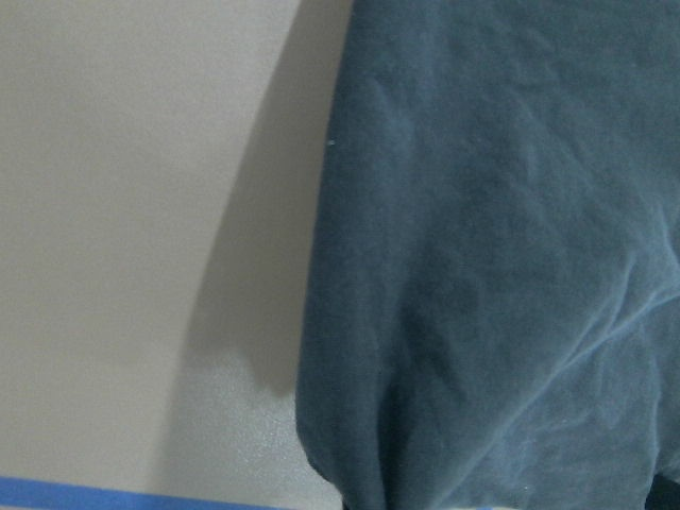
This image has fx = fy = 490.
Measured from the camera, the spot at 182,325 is 16cm away.
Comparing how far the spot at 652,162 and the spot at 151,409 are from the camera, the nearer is the spot at 151,409.
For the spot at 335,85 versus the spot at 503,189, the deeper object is the spot at 503,189.
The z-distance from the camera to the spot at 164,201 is 15cm.
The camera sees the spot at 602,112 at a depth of 20cm.
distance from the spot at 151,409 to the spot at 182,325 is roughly 3cm
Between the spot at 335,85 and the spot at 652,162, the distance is 15cm.
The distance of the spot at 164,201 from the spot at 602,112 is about 17cm.
